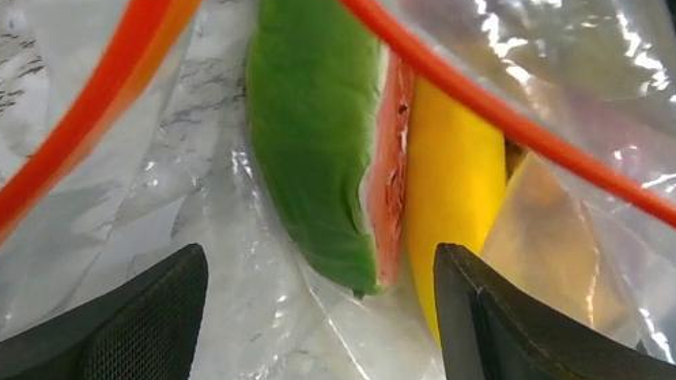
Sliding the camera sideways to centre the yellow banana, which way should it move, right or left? right
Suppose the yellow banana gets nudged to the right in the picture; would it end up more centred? no
